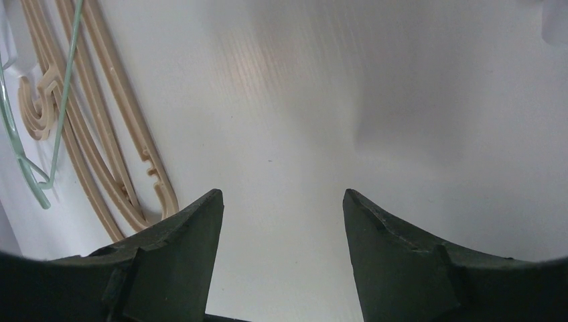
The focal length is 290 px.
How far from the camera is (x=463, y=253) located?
7.1cm

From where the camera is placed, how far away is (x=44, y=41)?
319 mm

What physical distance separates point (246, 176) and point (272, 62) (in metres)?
0.084

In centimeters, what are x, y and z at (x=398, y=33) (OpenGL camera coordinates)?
(5.5, 6.2, -14.0)

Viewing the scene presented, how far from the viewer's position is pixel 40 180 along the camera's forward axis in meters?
0.445

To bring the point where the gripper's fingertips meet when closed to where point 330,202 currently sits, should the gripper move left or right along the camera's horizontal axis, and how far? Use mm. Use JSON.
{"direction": "right", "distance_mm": 30}

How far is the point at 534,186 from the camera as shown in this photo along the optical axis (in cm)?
12.7

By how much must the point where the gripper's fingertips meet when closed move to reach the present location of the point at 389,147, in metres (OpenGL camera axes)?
(0.057, 0.024, -0.006)

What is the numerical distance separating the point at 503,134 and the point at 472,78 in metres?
0.029

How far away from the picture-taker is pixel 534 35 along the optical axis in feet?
0.376

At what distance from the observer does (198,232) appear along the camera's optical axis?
0.346 ft

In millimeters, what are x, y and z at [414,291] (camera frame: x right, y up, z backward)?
(31, -31, -69)

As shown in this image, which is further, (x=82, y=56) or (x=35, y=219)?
(x=35, y=219)

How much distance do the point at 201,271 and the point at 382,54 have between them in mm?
131

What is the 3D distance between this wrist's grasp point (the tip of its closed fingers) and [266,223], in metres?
0.075

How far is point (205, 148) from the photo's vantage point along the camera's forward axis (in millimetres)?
231

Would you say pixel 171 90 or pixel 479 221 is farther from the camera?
pixel 171 90

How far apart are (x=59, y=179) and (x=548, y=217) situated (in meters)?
0.515

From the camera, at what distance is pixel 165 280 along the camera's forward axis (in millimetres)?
77

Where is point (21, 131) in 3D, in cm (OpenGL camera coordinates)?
(-40.6, 4.5, -43.7)

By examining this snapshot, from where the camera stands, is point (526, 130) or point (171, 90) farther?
point (171, 90)

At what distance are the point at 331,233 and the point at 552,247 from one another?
0.109m

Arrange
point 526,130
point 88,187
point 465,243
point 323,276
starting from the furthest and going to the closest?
point 88,187, point 323,276, point 465,243, point 526,130

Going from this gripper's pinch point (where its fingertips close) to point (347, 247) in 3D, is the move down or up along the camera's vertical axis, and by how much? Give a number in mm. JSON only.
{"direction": "down", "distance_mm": 38}

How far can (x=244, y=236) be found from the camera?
23.4 centimetres

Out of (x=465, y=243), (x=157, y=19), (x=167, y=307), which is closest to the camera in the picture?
(x=167, y=307)

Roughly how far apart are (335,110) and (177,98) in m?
0.137
